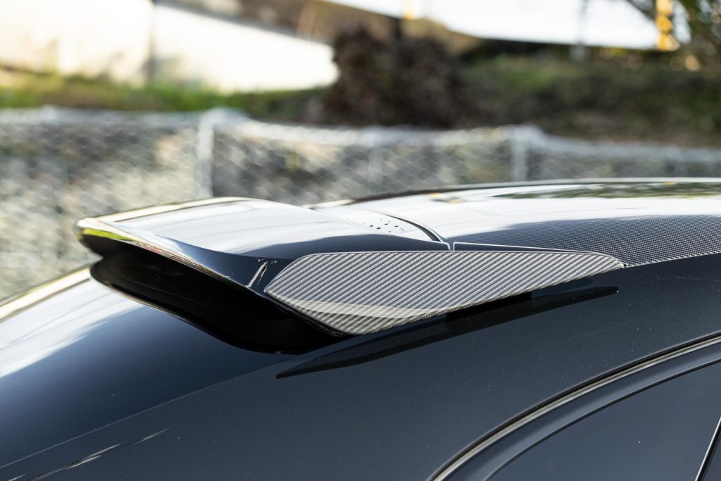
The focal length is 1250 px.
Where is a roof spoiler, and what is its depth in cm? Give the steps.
Position in the image: (335, 263)
Opposite edges: (76, 229), (617, 267)
Span in the image = √((617 - 76)² + (267 - 229)²) = 542 px
Physical span ≈ 70.3 cm
Distance from the camera = focal length · physical span / span in the image = 1250 · 70.3 / 542 = 162.1 cm
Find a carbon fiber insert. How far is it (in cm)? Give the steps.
Position in the image: (418, 282)
Opposite edges: (268, 294), (620, 265)
Span in the image = √((620 - 268)² + (294 - 265)²) = 353 px
Physical span ≈ 45.1 cm
Distance from the camera = focal length · physical span / span in the image = 1250 · 45.1 / 353 = 159.7 cm
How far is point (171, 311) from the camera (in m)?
1.737
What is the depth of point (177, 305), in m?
1.749
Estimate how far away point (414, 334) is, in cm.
161.1
